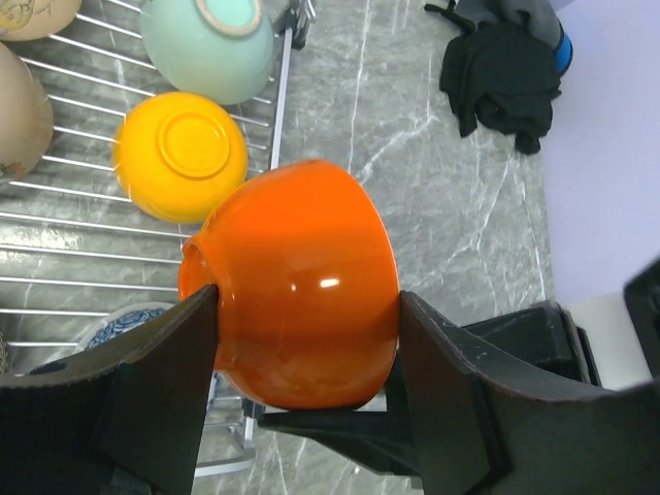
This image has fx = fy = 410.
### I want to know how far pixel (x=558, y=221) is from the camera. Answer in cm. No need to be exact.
70 centimeters from the camera.

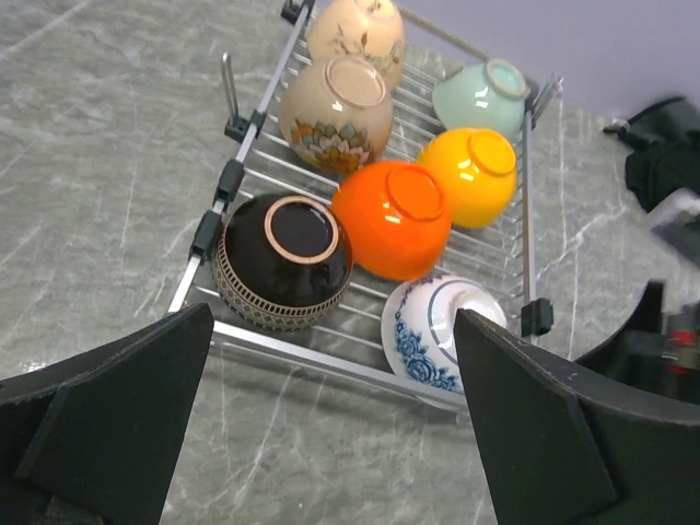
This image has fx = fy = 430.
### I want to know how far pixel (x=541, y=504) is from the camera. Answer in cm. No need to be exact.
8 centimeters from the camera.

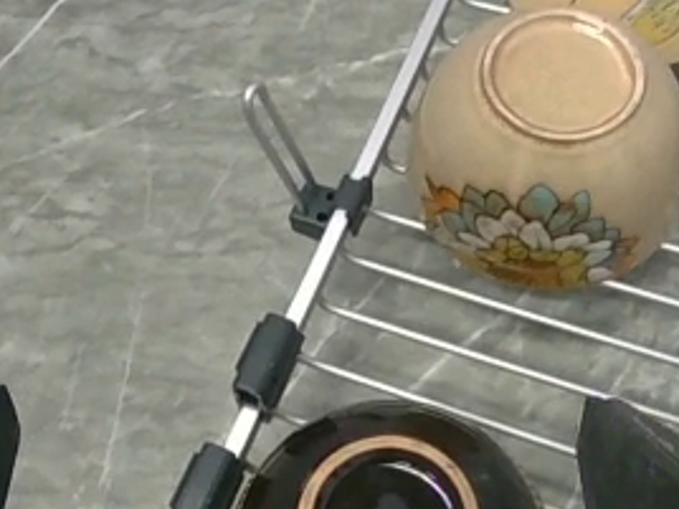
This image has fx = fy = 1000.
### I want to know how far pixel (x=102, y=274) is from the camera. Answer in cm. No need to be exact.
45 centimeters from the camera.

